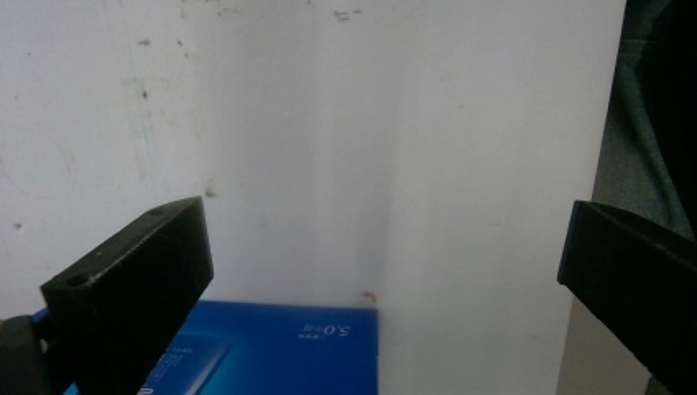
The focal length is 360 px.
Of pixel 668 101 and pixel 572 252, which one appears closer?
pixel 572 252

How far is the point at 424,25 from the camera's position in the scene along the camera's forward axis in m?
0.210

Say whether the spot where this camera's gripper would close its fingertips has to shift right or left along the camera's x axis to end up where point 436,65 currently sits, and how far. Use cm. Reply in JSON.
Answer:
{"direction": "right", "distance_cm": 4.4}

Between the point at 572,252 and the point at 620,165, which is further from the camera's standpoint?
the point at 620,165

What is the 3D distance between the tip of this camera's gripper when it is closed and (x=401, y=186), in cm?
12.8

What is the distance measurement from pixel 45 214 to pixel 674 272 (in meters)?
0.348

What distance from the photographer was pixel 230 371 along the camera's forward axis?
0.654 feet

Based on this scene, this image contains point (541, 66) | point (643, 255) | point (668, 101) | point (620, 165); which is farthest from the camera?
point (620, 165)

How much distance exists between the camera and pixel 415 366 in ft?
0.900

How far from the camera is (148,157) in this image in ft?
0.804

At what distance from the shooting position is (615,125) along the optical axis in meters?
0.320

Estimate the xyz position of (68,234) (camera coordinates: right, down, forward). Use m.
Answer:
(-0.211, 0.028, 0.266)

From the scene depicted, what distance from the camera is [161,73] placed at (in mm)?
229

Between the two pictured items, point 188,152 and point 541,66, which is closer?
point 541,66

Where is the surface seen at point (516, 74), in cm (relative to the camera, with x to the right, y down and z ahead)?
(10.3, -7.4, 21.5)

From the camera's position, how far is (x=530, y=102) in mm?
218

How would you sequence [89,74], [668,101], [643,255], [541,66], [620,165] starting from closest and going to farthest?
1. [643,255]
2. [541,66]
3. [89,74]
4. [668,101]
5. [620,165]

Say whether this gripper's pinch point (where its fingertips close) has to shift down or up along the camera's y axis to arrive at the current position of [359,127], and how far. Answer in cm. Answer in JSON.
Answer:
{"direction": "up", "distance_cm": 5.1}

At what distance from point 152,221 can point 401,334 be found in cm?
22.9

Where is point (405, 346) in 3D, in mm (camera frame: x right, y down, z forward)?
(44, 114, 270)

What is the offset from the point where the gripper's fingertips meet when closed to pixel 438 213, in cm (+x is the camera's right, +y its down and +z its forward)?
(5.1, 0.4, 12.8)

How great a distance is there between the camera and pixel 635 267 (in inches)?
2.80

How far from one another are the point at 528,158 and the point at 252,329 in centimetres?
21.2

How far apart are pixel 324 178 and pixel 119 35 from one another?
0.159m

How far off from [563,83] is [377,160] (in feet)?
0.399

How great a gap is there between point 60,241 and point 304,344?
0.206 metres

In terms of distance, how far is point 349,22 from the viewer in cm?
21.3
